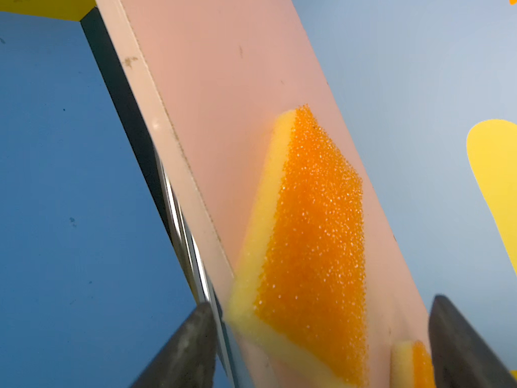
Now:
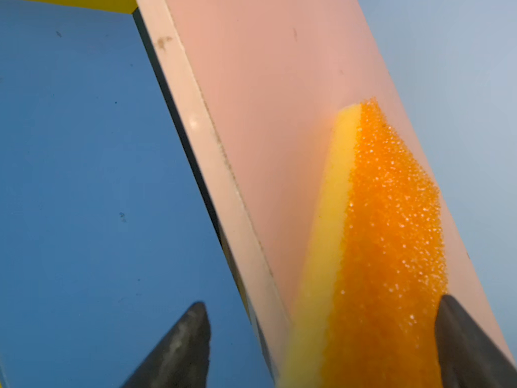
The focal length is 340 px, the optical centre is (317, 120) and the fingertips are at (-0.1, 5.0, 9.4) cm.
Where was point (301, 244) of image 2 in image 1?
[243, 218]
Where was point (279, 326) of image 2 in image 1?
[224, 277]
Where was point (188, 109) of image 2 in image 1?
[151, 114]
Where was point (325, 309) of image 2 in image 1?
[260, 263]
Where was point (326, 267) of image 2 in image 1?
[262, 233]
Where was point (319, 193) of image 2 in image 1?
[259, 180]
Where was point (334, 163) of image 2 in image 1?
[272, 157]
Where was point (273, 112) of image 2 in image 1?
[220, 116]
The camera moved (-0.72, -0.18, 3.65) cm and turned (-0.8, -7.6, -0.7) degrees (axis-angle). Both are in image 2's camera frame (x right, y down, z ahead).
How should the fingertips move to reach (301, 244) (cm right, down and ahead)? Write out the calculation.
Match in image 1: (243, 218)
Lens distortion: small
Without the rotation = (243, 218) rotated by (0.8, 7.6, 0.7) degrees = (288, 210)
Disparity in y = 210 - 244 = -34 px
Pixels from centre = 210 - 120 = 90 px
Depth = (focal length * move down - pixels from centre * move ahead) / disparity = (340 * (-0.18) - 90 * 3.65) / (-34) = (-61.2 - 328.5) / (-34) = -389.7 / (-34) = 11.5 cm
Right of the camera ≈ -0.5 cm
Down from the camera ≈ 3.9 cm
Offset = (right, down, depth) - fingertips = (-0.5, 3.9, 11.5) - (-0.1, 5.0, 9.4) = (-0.4, -1.1, 2.1) cm
If I closed now, would that point be between the fingertips? no
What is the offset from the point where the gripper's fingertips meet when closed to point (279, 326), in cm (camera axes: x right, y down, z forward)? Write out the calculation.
Match in image 1: (224, 277)
Lens distortion: small
Without the rotation = (224, 277) rotated by (0.8, 7.6, 0.7) degrees = (270, 266)
Disparity in y = 266 - 326 = -60 px
Pixels from centre = 266 - 120 = 146 px
Depth = (focal length * move down - pixels from centre * move ahead) / disparity = (340 * (-0.18) - 146 * 3.65) / (-60) = (-61.2 - 532.9) / (-60) = -594.1 / (-60) = 9.9 cm
Right of the camera ≈ -1.1 cm
Down from the camera ≈ 5.6 cm
Offset = (right, down, depth) - fingertips = (-1.1, 5.6, 9.9) - (-0.1, 5.0, 9.4) = (-1.0, 0.6, 0.5) cm
If I closed now, would that point be between the fingertips? yes
